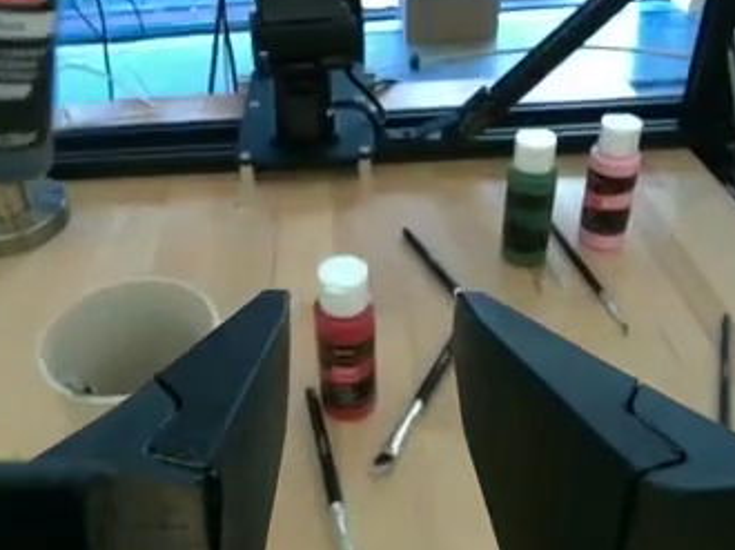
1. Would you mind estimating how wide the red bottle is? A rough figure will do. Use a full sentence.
The breadth of the red bottle is about 3cm.
